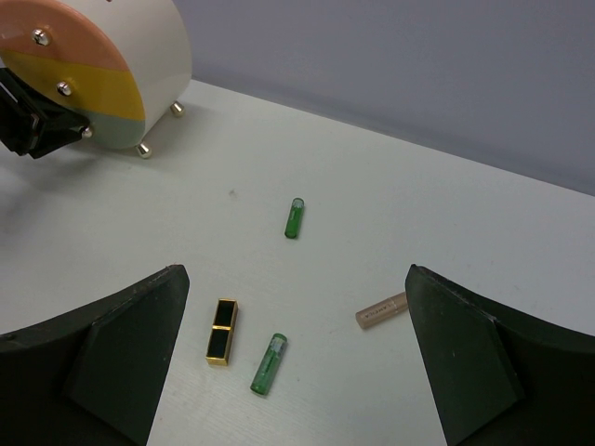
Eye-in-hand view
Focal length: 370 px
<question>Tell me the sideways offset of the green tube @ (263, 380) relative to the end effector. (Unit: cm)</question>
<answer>Left 3.4 cm.</answer>
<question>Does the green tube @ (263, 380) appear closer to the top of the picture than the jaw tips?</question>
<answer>No.</answer>
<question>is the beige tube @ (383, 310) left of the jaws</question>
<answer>No.</answer>
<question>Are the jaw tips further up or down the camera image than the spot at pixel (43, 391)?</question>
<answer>Up.</answer>
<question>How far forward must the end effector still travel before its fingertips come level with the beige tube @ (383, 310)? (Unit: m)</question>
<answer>0.131 m.</answer>
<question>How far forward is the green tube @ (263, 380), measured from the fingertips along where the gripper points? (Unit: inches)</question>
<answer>1.9 in.</answer>
